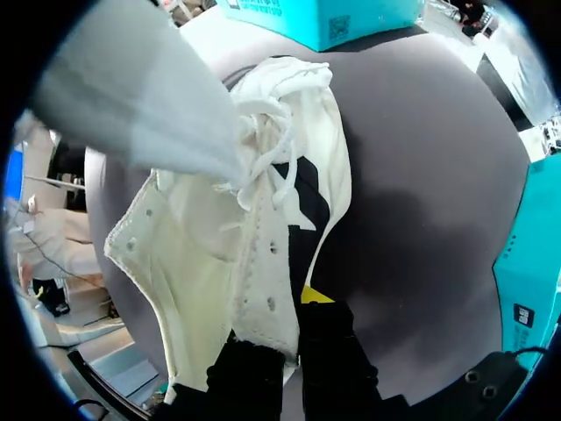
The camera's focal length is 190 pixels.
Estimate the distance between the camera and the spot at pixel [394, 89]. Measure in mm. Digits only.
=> 175
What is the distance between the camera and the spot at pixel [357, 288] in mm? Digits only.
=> 173
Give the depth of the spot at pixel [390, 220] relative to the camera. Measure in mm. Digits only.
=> 171
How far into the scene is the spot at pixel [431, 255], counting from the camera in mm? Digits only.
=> 160
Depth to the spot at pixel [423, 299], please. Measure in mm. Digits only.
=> 158
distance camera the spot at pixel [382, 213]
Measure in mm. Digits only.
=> 173
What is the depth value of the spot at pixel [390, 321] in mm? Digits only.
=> 163
